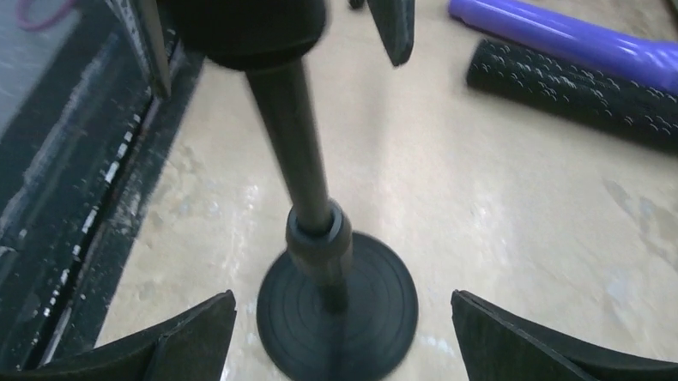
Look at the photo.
The purple microphone lies ahead of the gripper tips, along the gripper axis, by 0.211 m.
In the photo, the purple microphone is found to the right of the gripper.
